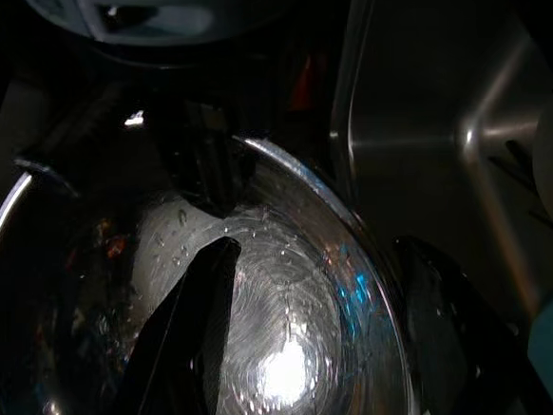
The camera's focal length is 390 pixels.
- the spot at pixel x=157, y=226 depth estimate (m): 0.16
- distance from camera to the spot at pixel x=277, y=322 (m): 0.15
- depth to the spot at pixel x=44, y=312 (m): 0.15
- the spot at pixel x=7, y=287 depth from viewpoint (m): 0.14
